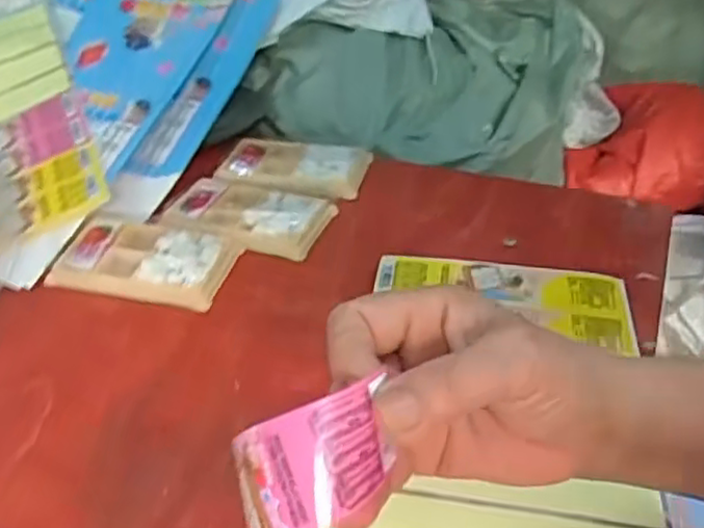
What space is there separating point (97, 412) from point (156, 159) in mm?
273

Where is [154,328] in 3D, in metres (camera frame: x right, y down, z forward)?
(-0.138, 0.045, 0.491)

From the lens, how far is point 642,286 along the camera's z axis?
0.521 meters

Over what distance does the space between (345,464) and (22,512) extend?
24.1 cm

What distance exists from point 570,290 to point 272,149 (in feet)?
1.023

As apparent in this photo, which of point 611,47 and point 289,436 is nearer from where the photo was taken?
point 289,436

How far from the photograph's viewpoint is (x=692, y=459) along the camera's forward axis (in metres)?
0.295

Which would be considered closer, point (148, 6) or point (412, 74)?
point (148, 6)

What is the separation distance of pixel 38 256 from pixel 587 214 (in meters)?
0.438

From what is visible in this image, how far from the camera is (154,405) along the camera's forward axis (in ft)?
1.436

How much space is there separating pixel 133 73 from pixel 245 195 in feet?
0.552

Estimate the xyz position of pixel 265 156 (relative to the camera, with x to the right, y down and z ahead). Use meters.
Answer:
(-0.083, -0.103, 0.679)

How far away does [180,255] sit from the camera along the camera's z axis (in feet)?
1.752

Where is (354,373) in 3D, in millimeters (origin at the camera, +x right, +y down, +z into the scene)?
(1, 37, 244)

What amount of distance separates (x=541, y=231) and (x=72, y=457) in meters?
0.385

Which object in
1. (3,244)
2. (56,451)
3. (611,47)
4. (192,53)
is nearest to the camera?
(56,451)

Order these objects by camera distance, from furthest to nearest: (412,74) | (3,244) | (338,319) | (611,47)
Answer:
(611,47)
(412,74)
(3,244)
(338,319)

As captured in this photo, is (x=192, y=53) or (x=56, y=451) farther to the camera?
(x=192, y=53)

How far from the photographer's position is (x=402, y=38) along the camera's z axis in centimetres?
75.2

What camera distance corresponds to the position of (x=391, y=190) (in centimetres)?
62.9

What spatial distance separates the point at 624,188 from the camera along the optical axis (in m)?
1.020

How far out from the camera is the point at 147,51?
667 mm

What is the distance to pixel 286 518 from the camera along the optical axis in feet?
0.745
